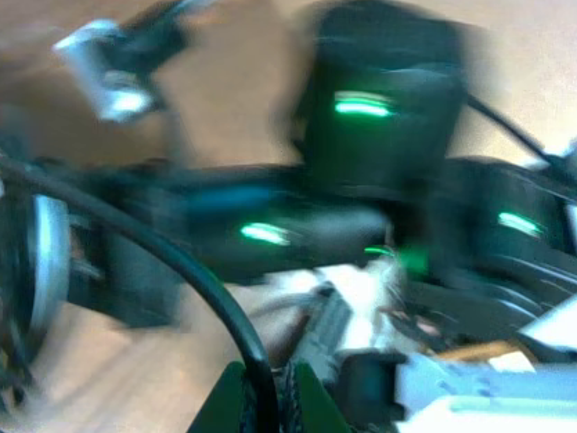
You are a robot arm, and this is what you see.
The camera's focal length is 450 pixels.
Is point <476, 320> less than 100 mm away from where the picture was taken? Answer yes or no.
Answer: no
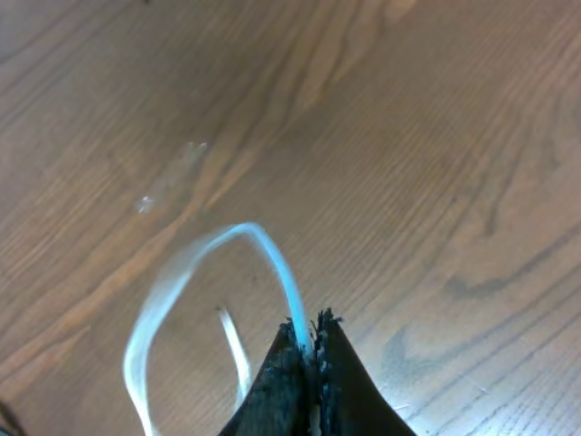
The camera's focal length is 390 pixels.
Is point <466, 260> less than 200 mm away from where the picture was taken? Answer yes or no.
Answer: no
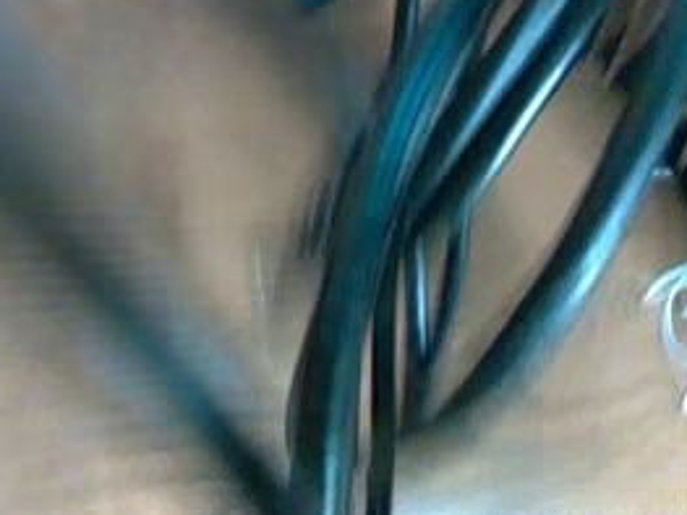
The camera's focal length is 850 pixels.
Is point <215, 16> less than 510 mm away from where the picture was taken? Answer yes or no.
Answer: yes
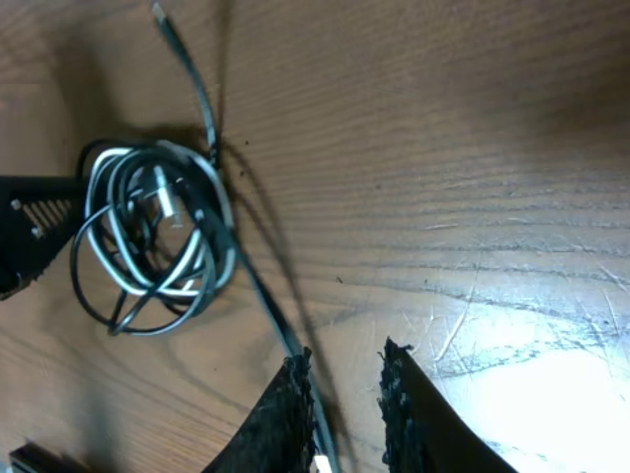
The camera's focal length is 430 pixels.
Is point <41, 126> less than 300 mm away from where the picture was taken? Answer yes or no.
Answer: no
